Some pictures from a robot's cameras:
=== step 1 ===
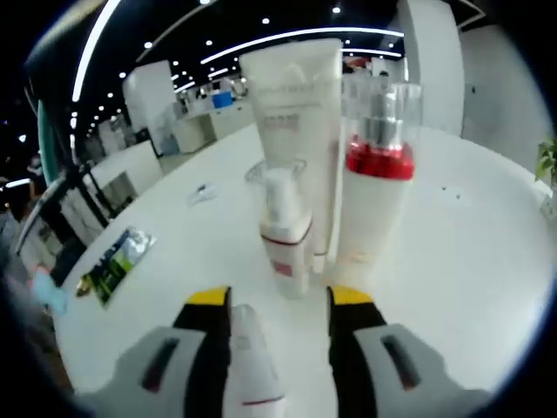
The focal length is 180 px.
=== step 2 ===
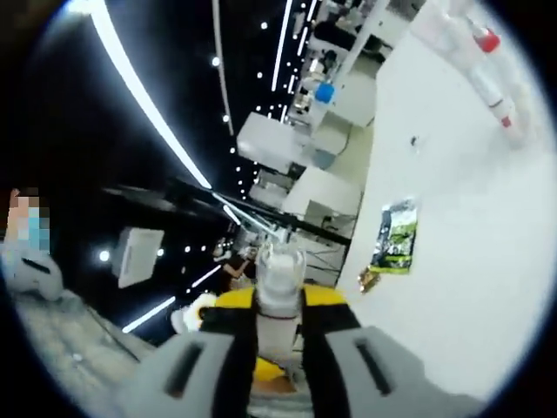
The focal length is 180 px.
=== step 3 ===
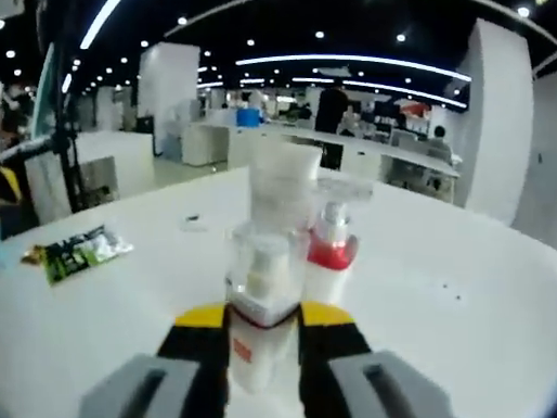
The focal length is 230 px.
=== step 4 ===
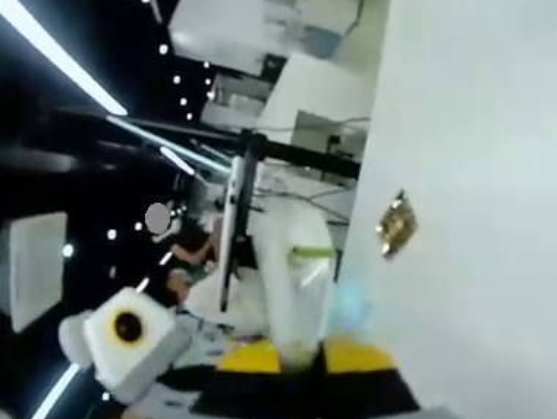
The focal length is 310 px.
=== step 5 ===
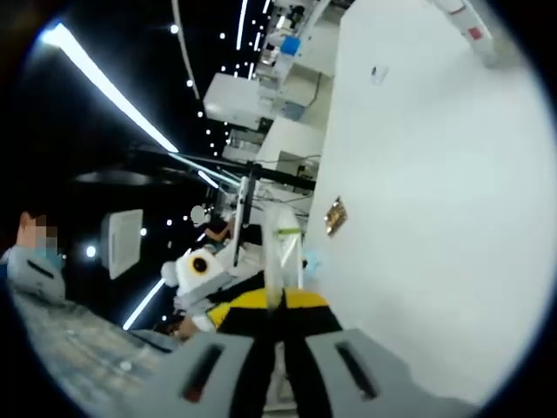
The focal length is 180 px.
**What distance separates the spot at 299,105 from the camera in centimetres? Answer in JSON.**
{"answer_cm": 346.1}

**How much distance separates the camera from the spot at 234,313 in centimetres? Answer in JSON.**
{"answer_cm": 7.5}

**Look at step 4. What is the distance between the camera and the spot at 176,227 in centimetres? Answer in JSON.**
{"answer_cm": 237.4}

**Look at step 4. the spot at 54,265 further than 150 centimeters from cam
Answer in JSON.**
{"answer": true}

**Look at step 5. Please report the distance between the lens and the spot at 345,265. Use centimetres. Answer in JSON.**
{"answer_cm": 27.4}

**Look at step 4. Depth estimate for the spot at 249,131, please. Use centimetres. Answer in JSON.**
{"answer_cm": 70.0}

